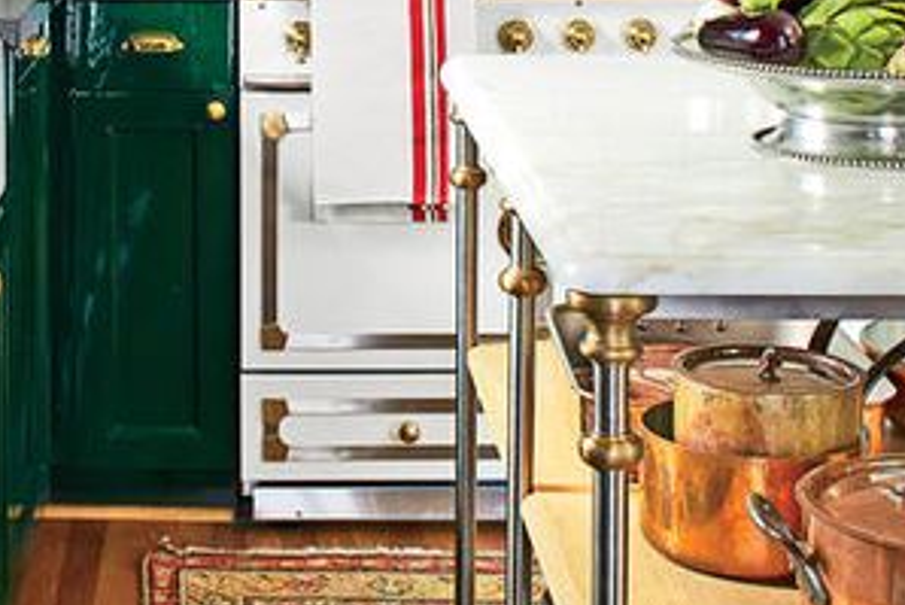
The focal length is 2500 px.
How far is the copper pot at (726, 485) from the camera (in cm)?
213.3
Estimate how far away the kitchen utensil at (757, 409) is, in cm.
213.9
